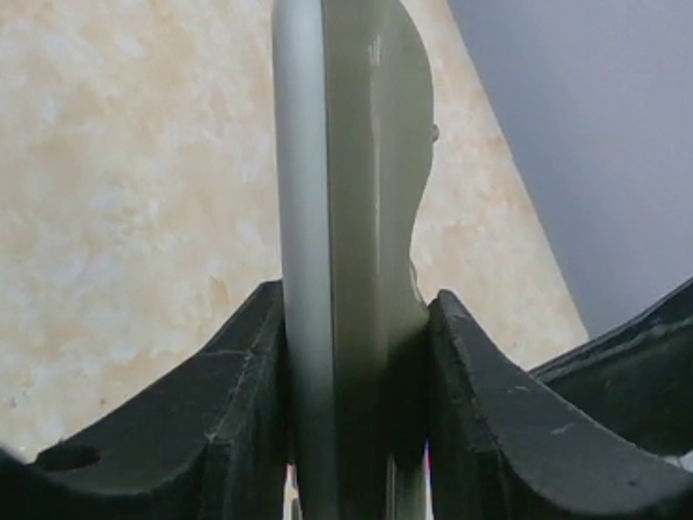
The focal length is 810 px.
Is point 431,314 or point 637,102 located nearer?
point 431,314

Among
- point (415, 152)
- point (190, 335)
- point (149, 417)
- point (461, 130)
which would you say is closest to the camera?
point (149, 417)

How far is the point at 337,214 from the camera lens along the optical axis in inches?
4.17

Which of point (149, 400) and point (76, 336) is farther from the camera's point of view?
point (76, 336)

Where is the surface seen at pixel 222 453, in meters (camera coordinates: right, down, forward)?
(-0.012, 0.018, 0.077)

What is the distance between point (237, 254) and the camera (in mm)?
527

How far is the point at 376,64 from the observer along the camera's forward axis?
0.102m

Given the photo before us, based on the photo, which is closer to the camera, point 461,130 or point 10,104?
point 10,104

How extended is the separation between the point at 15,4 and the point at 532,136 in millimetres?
583

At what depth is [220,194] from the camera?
53.2 cm

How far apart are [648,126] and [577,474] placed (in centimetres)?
80.5

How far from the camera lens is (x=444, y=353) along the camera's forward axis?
11.1cm

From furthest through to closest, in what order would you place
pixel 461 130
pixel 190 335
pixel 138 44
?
1. pixel 461 130
2. pixel 138 44
3. pixel 190 335

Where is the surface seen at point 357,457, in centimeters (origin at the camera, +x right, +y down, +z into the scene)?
(0.2, 2.8, 11.7)

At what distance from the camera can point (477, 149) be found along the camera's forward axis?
2.566 feet

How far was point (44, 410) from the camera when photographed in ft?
1.341

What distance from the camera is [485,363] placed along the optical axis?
4.17 inches

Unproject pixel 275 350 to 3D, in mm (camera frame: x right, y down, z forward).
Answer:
(-10, 12, 114)

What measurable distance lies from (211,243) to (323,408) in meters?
0.408

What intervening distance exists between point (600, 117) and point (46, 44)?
575 millimetres

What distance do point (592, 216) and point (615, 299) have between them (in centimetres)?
9.2

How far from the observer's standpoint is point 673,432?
204 mm

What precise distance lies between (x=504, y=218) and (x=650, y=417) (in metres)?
0.594
